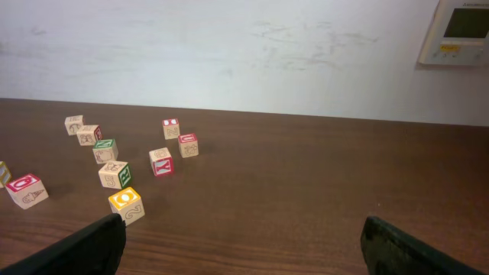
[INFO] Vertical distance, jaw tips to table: 174 millimetres
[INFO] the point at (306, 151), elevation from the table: 0 millimetres
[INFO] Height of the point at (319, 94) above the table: 57 millimetres
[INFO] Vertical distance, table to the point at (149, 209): 0 millimetres
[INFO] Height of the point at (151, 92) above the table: 38 millimetres
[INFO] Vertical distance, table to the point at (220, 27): 198 millimetres
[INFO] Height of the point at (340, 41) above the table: 180 millimetres
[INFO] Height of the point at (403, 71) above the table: 122 millimetres
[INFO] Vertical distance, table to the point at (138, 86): 52 millimetres
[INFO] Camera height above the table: 250 millimetres
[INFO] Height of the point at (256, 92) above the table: 53 millimetres
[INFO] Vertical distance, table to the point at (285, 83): 80 millimetres
